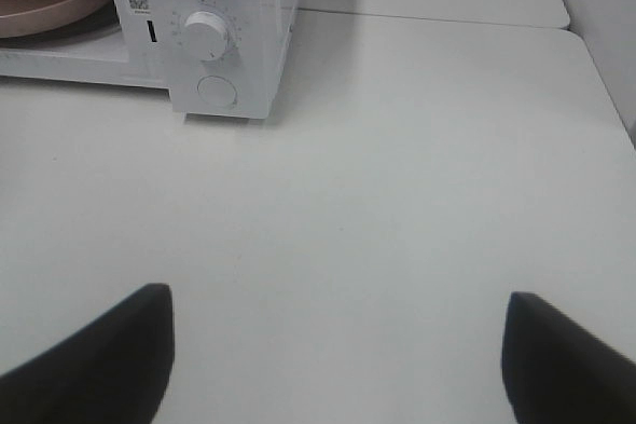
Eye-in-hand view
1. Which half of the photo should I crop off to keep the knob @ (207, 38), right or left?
right
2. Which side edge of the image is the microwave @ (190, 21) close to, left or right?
left
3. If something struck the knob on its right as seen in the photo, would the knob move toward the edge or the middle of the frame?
the edge
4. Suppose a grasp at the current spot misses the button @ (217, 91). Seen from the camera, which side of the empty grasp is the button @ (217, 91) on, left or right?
left
